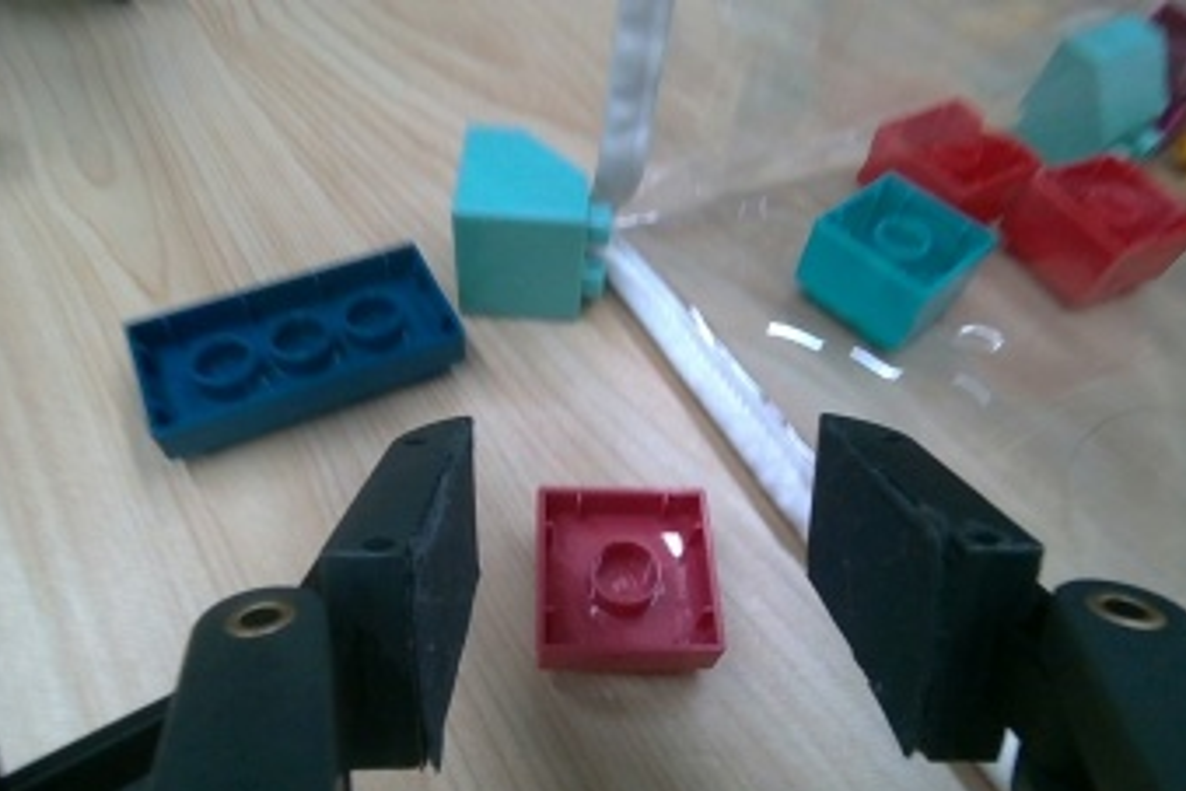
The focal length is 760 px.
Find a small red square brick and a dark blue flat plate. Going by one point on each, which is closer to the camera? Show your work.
Small red square brick: pixel (631, 579), depth ~ 14.1 cm
Dark blue flat plate: pixel (295, 344), depth ~ 16.6 cm
Comparison: 14.1 < 16.6
Answer: small red square brick
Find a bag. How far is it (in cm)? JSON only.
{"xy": [1068, 400], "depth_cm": 18.2}
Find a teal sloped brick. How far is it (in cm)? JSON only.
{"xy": [523, 225], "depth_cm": 16.2}
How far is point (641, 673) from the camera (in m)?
0.137
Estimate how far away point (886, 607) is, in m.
0.079
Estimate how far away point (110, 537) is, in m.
0.145
